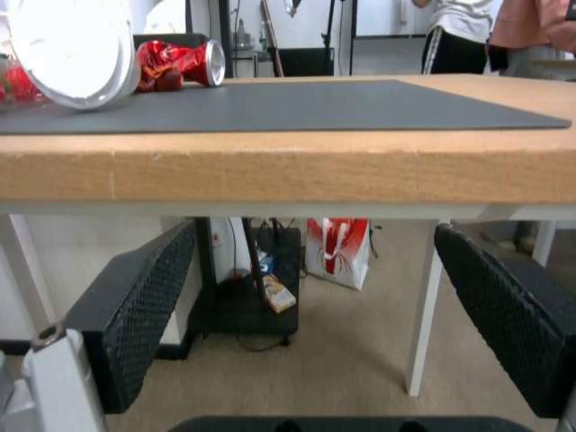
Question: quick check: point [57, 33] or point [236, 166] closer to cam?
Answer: point [236, 166]

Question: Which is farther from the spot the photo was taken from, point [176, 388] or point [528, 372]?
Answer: point [176, 388]

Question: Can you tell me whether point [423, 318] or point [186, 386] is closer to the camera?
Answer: point [423, 318]

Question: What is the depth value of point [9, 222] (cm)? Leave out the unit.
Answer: 85.2

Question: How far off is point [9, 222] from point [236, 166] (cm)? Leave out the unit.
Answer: 107.4

